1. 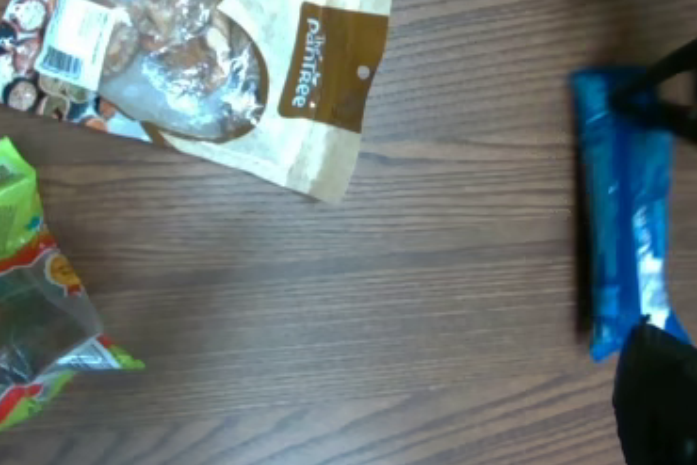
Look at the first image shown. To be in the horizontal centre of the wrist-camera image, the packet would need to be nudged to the left.
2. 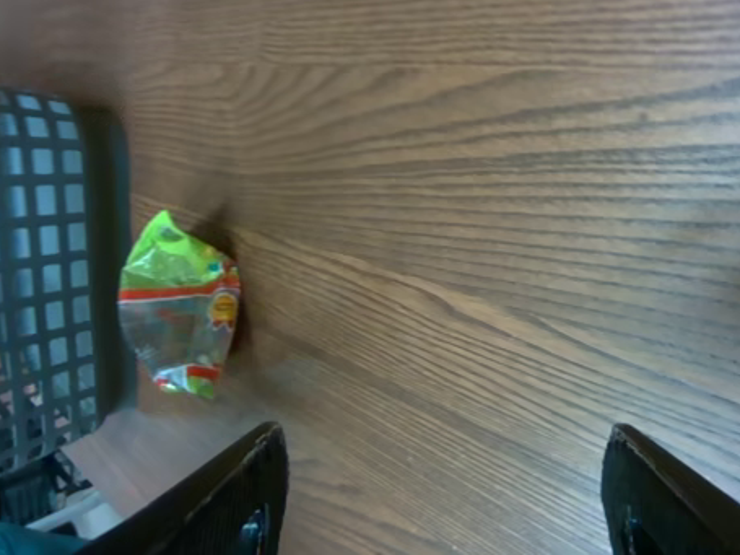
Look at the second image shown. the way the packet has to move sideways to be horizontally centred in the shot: right.
